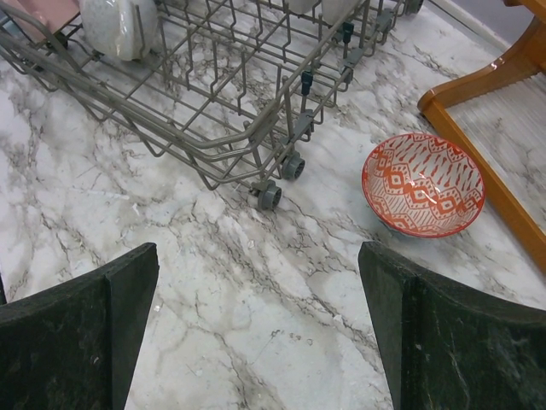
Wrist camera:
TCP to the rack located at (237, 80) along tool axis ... 0.38 m
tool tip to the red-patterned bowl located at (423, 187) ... 0.29 m
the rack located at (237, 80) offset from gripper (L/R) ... 0.04 m to the left
